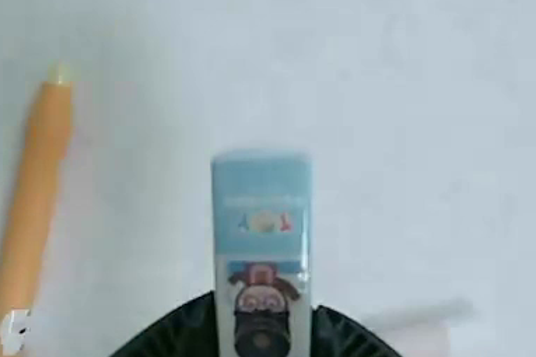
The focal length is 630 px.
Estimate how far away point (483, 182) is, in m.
0.21
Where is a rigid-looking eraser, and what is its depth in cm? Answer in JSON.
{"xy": [262, 238], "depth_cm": 12.2}
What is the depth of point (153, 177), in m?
0.20
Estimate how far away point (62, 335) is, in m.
0.20
